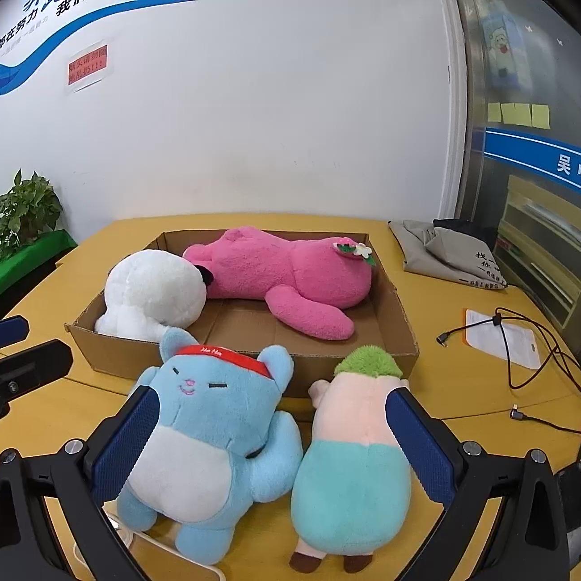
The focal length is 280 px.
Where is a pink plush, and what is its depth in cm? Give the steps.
Position in the image: (304, 281)
Opposite edges: (212, 274), (368, 292)
Size in the image = sqrt((368 - 212)^2 + (292 - 274)^2) = 157 px
True size: about 25.0 cm
Depth = focal length * true size / size in the image = 280 * 25.0 / 157 = 44.6 cm
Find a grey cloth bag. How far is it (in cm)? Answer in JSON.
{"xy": [441, 253], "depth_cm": 57.6}
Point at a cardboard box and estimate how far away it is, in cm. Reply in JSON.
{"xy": [240, 325], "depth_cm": 42.9}
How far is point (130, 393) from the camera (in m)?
0.330
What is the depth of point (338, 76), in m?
0.625
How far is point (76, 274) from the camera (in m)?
0.617
